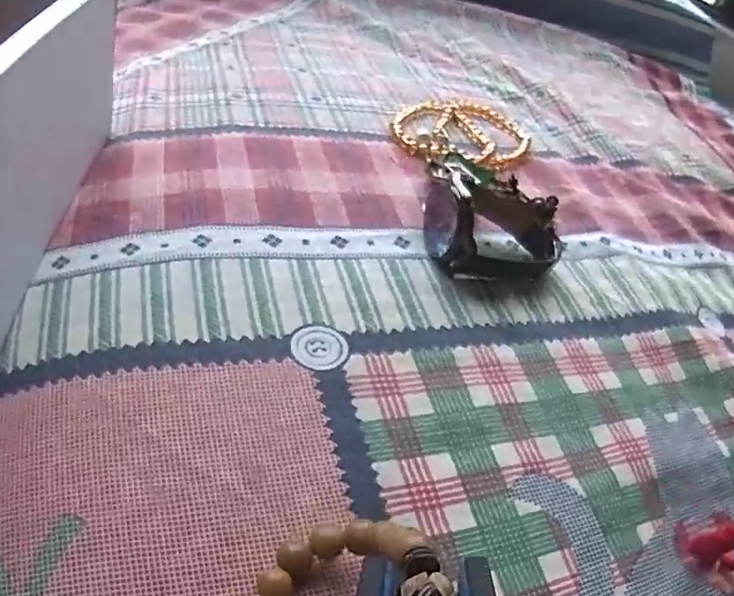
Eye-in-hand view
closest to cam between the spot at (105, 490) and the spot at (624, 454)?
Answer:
The spot at (105, 490).
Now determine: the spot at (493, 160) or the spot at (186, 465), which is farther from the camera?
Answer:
The spot at (493, 160).
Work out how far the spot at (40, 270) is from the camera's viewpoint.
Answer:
9.1 inches.
